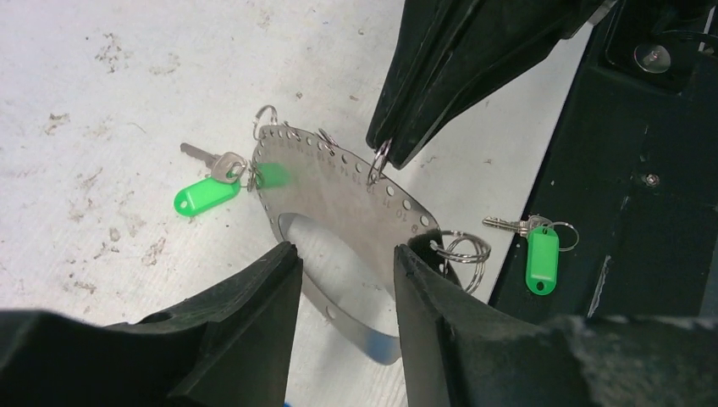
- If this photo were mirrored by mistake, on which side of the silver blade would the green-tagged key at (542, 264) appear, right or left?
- left
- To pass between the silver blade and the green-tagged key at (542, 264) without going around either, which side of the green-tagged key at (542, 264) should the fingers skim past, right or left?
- left
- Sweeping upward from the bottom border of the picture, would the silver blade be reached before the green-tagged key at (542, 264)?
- no
